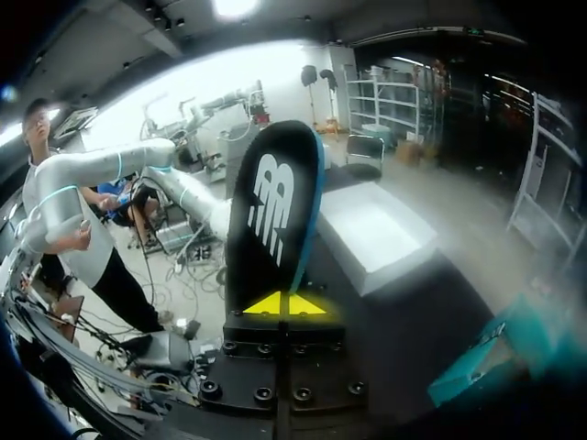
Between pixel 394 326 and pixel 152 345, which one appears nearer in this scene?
pixel 394 326

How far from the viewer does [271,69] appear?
129.40 inches

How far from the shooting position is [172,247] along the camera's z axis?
1.826 meters

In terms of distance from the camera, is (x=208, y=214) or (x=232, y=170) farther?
(x=232, y=170)

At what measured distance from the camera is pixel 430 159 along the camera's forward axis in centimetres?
259.5

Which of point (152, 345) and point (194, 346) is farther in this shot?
point (194, 346)

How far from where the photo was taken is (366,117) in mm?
3816

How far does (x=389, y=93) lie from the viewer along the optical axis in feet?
9.466

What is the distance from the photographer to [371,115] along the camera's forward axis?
3545mm

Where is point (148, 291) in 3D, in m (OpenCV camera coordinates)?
(-1.381, 0.702, 1.463)

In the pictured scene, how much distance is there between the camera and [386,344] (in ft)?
1.108

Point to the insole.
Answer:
(271, 215)

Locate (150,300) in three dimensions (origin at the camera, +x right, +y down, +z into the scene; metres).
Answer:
(-1.285, 0.744, 1.380)

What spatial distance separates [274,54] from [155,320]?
4.922m

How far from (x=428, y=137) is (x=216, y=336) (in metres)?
3.867

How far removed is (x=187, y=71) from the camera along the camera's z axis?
2.804 metres

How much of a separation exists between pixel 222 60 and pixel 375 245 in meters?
4.566

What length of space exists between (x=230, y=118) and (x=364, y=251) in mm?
3991
